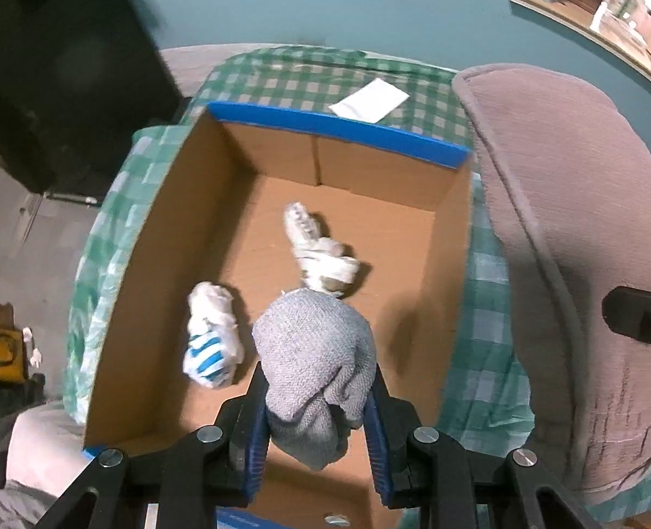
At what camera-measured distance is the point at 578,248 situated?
101 millimetres

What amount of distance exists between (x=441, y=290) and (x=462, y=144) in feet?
2.184

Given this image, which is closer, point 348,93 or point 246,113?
point 246,113

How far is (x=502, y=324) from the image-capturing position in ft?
0.979

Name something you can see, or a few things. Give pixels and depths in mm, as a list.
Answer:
- cardboard box (143, 299): 237 mm
- white paper slip (369, 101): 798 mm

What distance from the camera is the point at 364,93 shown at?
2.651ft

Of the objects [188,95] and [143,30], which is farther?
[188,95]

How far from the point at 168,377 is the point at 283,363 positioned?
254mm

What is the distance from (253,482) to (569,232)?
0.442 feet

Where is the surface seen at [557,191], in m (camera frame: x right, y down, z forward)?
(0.093, -0.031, 0.108)

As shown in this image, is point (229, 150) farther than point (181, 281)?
Yes

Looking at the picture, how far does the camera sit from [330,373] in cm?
8.9

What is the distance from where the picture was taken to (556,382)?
98 millimetres

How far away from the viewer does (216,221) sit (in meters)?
0.333

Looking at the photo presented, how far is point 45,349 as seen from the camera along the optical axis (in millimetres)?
984

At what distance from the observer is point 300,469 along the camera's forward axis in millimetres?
261

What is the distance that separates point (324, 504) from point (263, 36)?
1056 mm

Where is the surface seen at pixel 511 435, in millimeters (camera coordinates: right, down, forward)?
(188, 166, 263)
